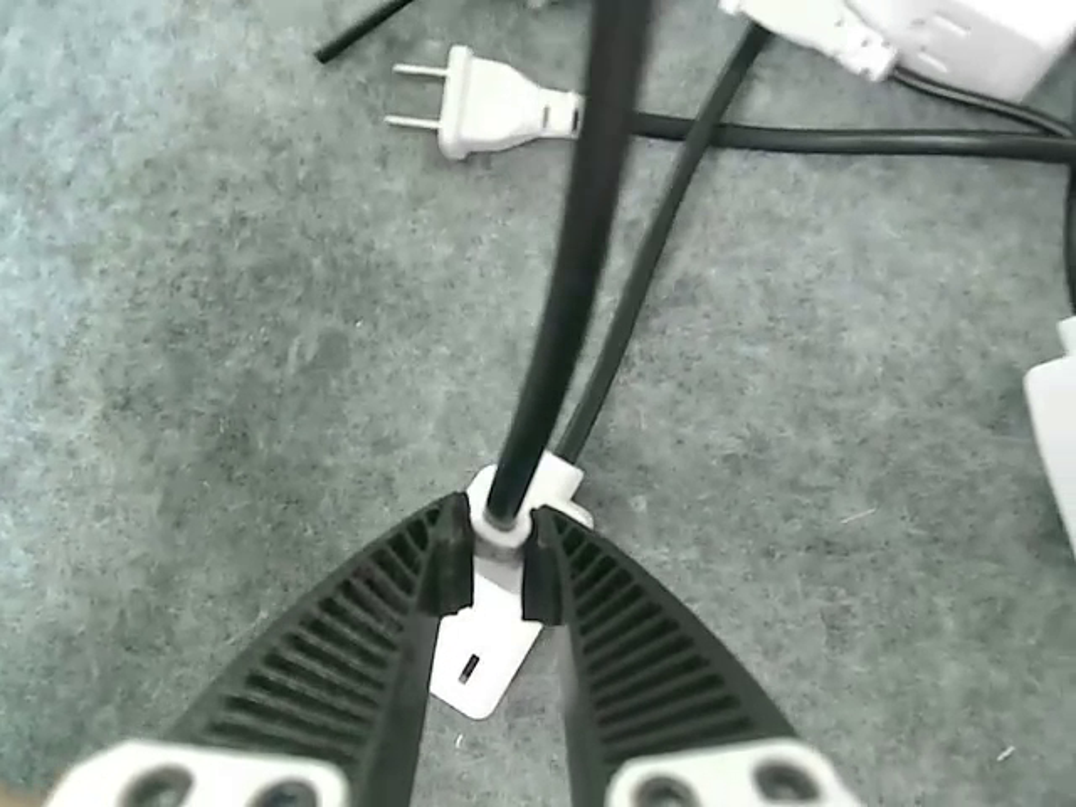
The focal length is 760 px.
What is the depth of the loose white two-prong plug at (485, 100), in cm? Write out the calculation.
Actual span ~ 2.3 cm
Edge pixels: (461, 159), (501, 62)
Apparent span = sqrt((501 - 461)**2 + (159 - 62)**2) = 105 px
Distance = focal length * actual span / apparent span = 760 * 2.3 / 105 = 16.6 cm
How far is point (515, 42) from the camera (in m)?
0.180
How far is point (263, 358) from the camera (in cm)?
18.7
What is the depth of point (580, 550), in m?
0.116
